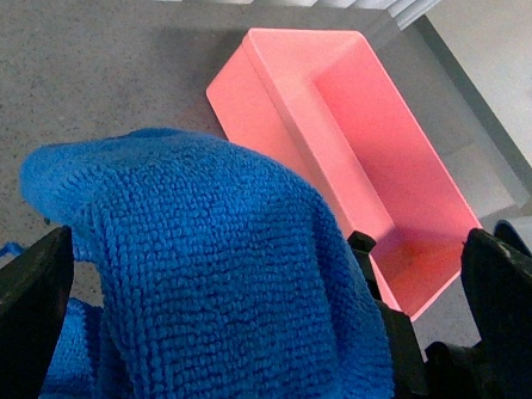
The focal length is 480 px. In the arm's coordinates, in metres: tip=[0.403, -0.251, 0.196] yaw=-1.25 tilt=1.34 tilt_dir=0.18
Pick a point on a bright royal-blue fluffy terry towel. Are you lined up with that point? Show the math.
Bright royal-blue fluffy terry towel: pixel (239, 319)
Where the gripper would land if it went straight down: (233, 270)
Gap right in the image ≈ 0.002 m
Gap up in the image ≈ -0.010 m
Image right, in the arm's axes = (cos(yaw), sin(yaw)) = (cos(-1.25), sin(-1.25)) = (0.315, -0.949)
Image up, in the arm's axes = (-sin(yaw), cos(yaw)) = (0.949, 0.315)
Move = gap right * image right + gap up * image up = 0.002 * (0.315, -0.949) + (-0.010) * (0.949, 0.315) = (-0.009, -0.005) m
Goal = tip + move = (0.403, -0.251) + (-0.009, -0.005) = (0.394, -0.256) m
Distance to move = sqrt((-0.009)^2 + (-0.005)^2) = 0.010 m
Lined up (within 0.02 m)? 0.010 < 0.02, so yes
